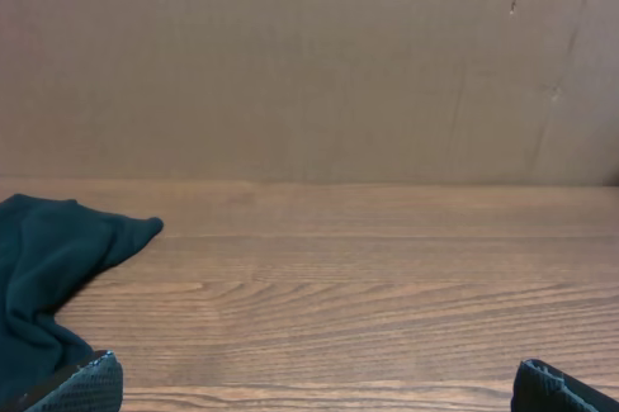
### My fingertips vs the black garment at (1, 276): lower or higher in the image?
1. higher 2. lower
2.

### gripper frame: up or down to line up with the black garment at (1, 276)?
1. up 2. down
2.

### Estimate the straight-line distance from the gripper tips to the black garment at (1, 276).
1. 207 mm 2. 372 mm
2.

